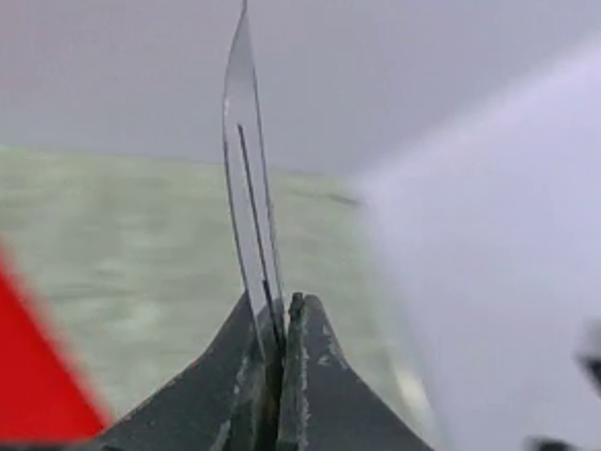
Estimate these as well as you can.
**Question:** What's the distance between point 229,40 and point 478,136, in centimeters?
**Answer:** 44.6 centimeters

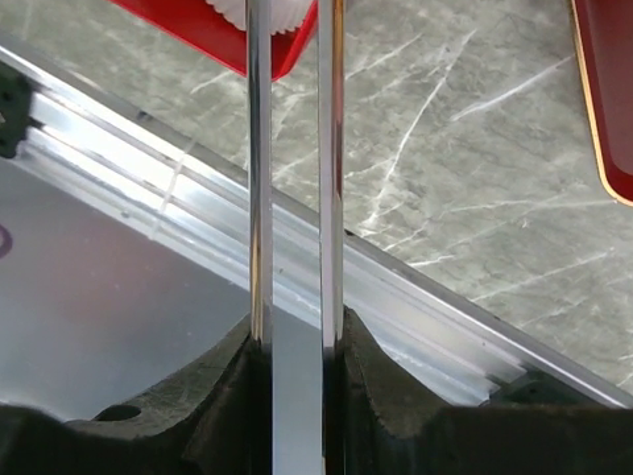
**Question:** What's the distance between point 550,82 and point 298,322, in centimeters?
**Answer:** 25.5 centimeters

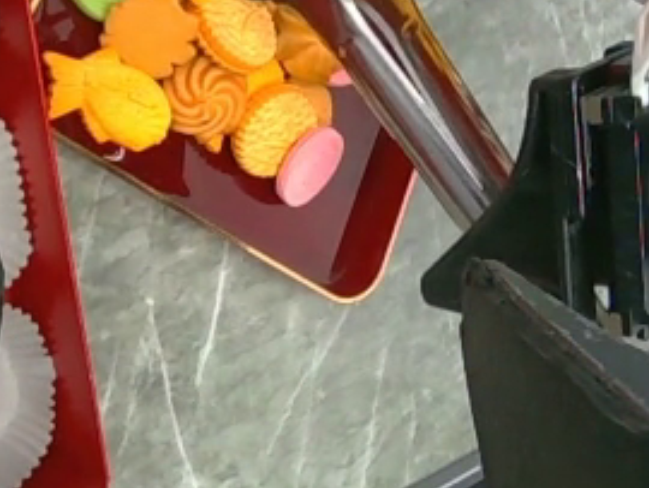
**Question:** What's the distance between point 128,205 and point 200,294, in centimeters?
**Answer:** 6.0 centimeters

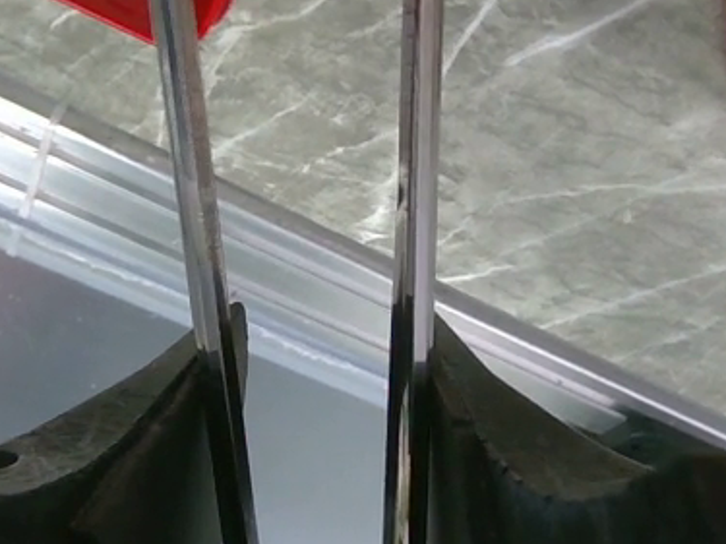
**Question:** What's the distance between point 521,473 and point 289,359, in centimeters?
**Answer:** 32.0 centimeters

